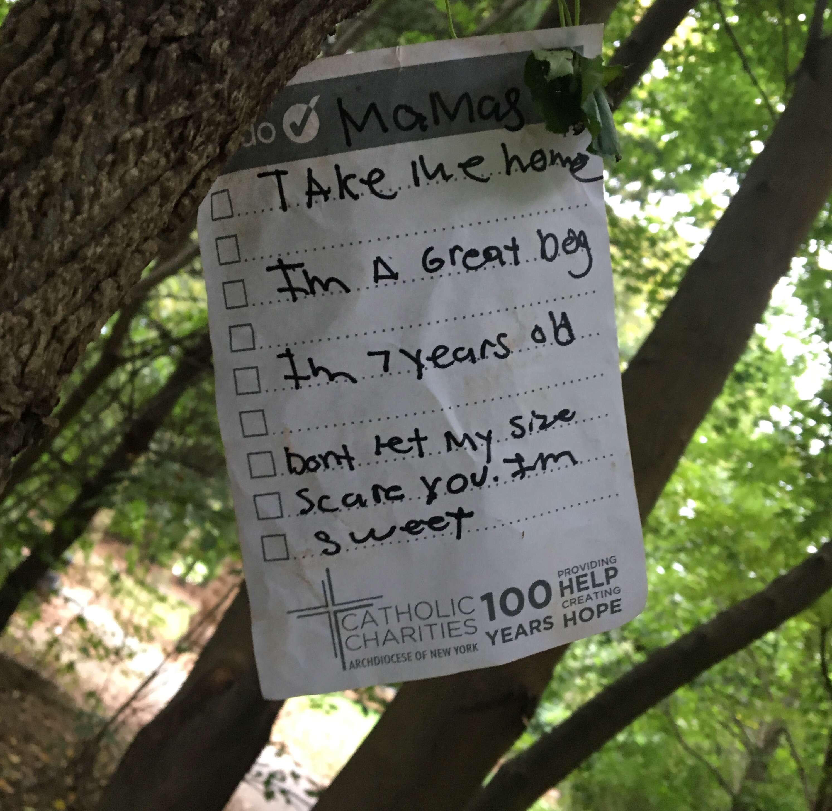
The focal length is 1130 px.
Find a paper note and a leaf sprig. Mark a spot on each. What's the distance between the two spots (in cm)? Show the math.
Paper note: at (418, 370), depth ~ 28.3 cm
Leaf sprig: at (574, 95), depth ~ 26.8 cm
Offset across the image ~ 7.5 cm
Depth offset = 28.3 - 26.8 = 1.5 cm
Distance = sqrt(offset across the image**2 + depth offset**2) = sqrt(7.5**2 + 1.5**2) = 7.6 cm
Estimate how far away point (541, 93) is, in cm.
26.8
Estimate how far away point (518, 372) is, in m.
0.287
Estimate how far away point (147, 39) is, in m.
0.209
